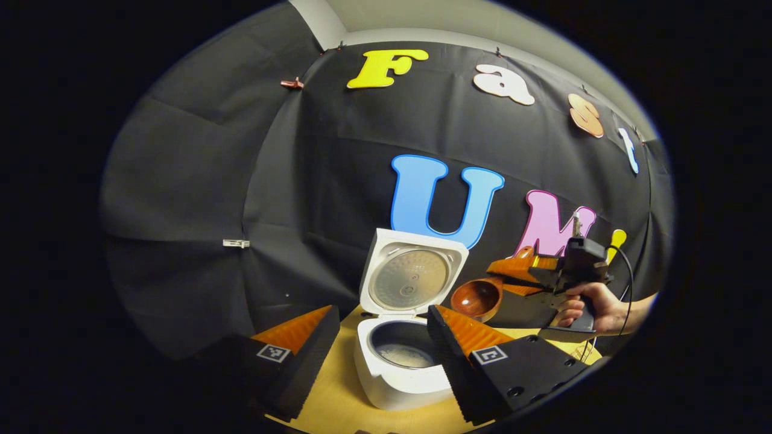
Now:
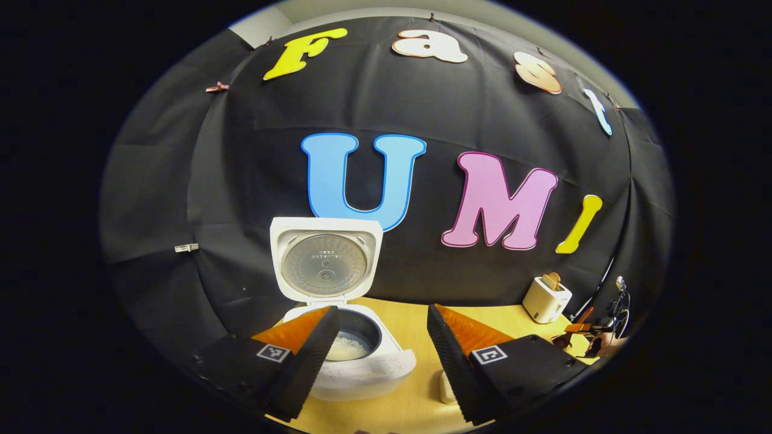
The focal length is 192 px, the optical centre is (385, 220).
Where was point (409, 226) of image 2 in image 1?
[478, 250]
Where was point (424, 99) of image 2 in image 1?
[504, 138]
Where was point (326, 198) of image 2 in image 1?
[409, 217]
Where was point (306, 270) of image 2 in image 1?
[392, 283]
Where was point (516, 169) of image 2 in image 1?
[567, 207]
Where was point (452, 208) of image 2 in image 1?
[515, 238]
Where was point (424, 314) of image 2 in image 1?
hidden
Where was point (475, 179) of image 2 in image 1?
[537, 214]
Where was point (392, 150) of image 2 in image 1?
[476, 182]
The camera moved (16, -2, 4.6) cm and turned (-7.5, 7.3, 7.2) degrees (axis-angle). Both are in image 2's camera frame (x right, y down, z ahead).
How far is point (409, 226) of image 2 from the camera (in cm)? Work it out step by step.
In image 1: (478, 250)
Lens distortion: too large to triangulate
Depth ≈ 54.3 cm
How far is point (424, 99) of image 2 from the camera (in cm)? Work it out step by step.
In image 1: (504, 138)
Lens distortion: too large to triangulate
Depth ≈ 41.3 cm
